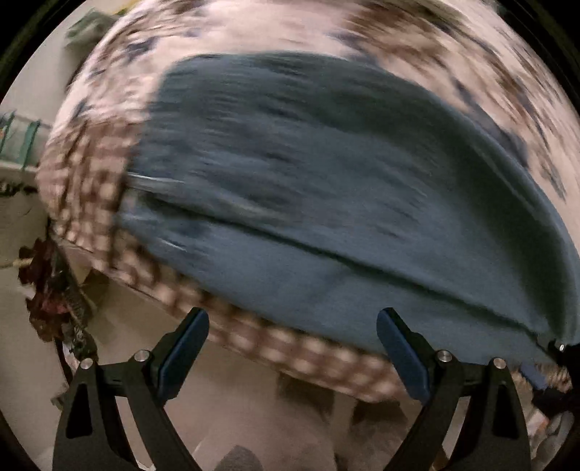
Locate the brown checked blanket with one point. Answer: [308, 359]
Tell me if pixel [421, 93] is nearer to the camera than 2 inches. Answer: No
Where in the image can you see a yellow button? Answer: Yellow button not visible
